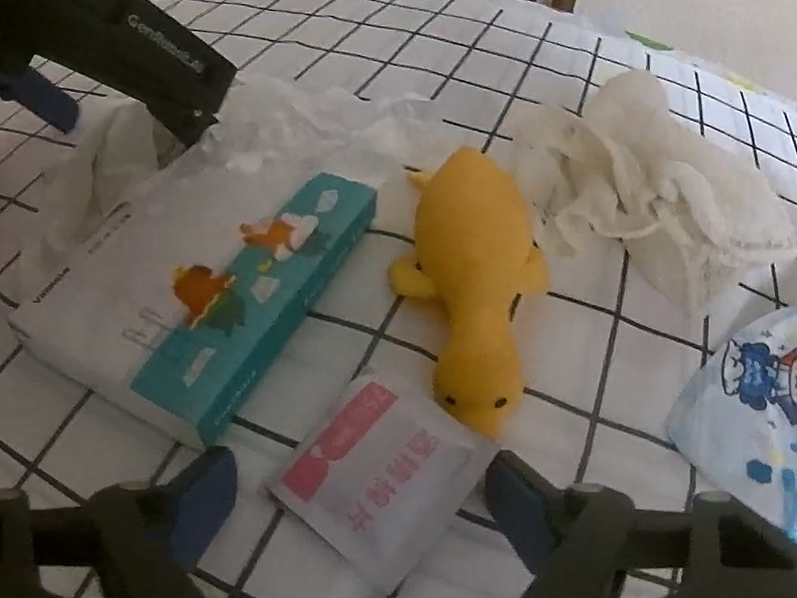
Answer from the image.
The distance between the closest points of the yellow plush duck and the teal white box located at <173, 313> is 13 mm.
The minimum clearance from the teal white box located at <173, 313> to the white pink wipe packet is 18 mm.
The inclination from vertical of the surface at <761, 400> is 79 deg.
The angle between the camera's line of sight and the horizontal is 49 deg.
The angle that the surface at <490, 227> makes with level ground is 19 deg.
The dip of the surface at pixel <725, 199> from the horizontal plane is 39 deg.
